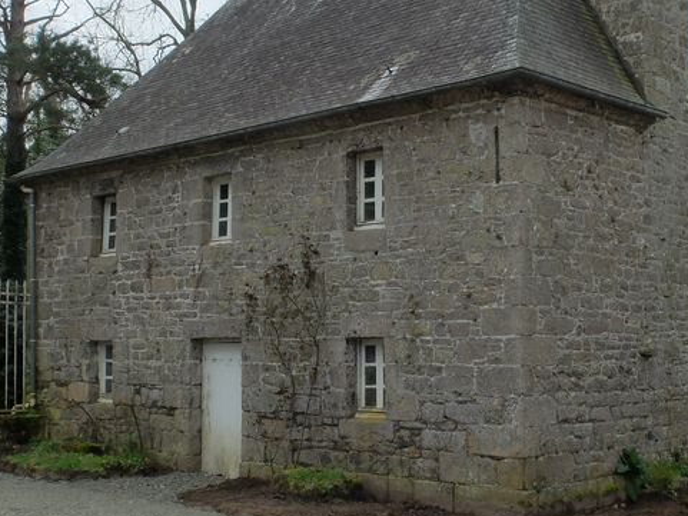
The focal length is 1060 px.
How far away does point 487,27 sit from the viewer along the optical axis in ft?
36.3

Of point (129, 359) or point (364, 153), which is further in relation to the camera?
point (129, 359)

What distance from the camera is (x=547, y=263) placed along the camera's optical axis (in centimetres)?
1029

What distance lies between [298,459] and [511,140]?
4.45 m

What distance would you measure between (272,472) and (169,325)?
2.76 metres

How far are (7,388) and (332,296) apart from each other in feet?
23.2

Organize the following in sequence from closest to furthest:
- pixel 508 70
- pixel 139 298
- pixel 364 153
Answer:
pixel 508 70 → pixel 364 153 → pixel 139 298

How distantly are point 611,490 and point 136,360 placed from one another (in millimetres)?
6826

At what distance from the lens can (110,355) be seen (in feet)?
50.4

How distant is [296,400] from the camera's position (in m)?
12.1

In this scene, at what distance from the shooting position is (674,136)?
12.2 metres

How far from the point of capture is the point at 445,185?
10.7m

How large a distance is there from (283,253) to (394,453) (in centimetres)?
282

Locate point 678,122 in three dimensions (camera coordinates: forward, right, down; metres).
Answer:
(12.28, 3.98, -1.62)

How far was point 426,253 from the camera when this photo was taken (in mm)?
10826

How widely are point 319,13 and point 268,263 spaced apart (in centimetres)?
387

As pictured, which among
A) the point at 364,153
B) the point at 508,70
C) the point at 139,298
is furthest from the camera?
the point at 139,298

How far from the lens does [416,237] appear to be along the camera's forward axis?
1093 cm

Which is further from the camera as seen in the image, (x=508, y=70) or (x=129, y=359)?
(x=129, y=359)

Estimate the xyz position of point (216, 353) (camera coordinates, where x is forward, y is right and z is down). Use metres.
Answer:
(13.45, -1.59, 1.20)

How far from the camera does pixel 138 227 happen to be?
14.7m

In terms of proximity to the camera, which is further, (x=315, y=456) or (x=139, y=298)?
(x=139, y=298)

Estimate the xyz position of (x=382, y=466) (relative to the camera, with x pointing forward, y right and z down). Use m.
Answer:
(11.09, 0.41, 2.19)
